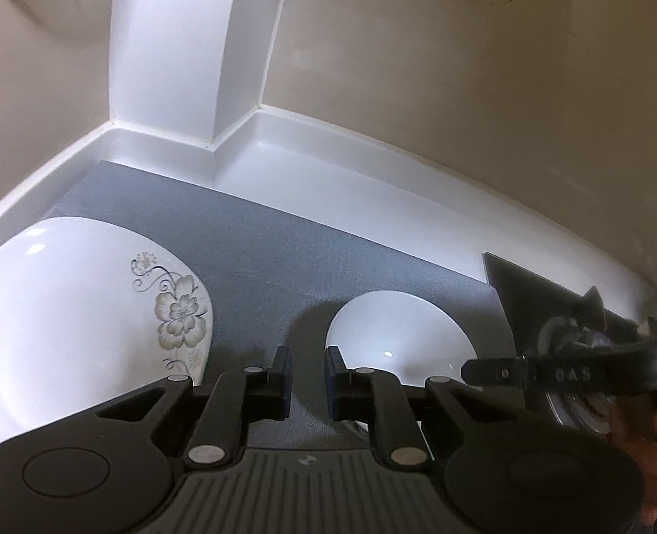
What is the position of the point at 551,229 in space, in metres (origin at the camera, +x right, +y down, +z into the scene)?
(0.375, -0.063, 0.486)

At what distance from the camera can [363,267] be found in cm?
35.1

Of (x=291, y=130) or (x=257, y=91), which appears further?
(x=291, y=130)

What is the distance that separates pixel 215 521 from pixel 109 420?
1.53 inches

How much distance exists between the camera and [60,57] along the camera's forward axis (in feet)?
0.69

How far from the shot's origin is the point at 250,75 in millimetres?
372

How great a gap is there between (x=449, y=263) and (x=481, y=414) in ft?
1.17

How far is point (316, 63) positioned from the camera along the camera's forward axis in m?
0.40

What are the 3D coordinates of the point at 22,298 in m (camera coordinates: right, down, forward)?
(-0.238, 0.024, 0.188)

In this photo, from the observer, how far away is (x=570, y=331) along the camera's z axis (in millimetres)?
364

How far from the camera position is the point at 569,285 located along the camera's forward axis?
0.48 metres

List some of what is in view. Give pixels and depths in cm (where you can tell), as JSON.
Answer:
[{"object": "bowl", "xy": [399, 328]}, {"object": "grey mat", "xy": [251, 249], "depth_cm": 32.6}]

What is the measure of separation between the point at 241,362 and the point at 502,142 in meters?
0.44

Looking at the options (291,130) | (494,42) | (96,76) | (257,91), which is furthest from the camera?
(291,130)

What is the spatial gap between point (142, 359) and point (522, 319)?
1.330 ft

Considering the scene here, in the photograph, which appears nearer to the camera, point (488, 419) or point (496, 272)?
point (488, 419)

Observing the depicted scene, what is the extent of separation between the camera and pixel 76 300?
8.34 inches

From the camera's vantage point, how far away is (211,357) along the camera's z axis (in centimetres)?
24.2
